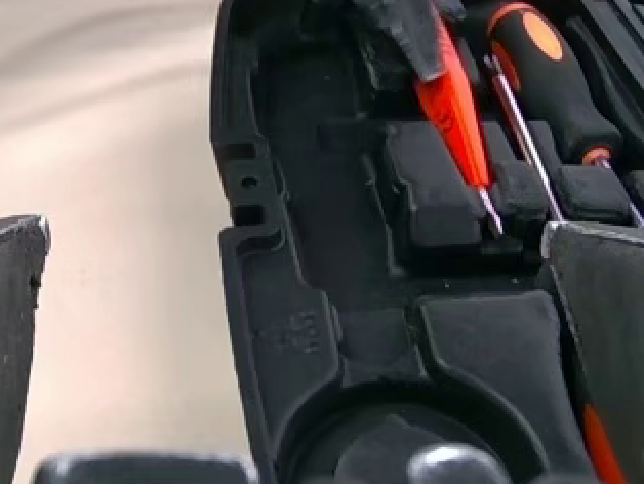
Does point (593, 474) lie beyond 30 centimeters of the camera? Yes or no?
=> no
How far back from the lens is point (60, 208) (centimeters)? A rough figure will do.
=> 26 centimeters
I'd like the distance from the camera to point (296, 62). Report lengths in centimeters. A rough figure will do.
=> 30 centimeters
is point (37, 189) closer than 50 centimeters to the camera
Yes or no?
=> yes
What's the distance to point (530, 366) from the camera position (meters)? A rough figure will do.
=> 0.20 meters
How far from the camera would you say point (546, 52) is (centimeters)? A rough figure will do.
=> 28 centimeters
